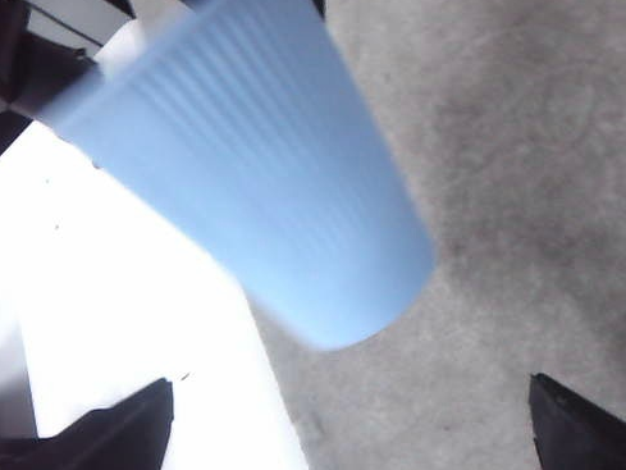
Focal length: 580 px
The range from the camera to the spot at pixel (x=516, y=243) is 0.262 meters.
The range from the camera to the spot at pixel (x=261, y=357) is 0.333 meters.
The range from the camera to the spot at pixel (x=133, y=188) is 0.129 meters.
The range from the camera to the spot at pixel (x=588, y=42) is 0.266 meters.
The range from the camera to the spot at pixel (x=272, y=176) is 0.131 meters.
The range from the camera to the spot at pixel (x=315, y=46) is 0.130 meters.
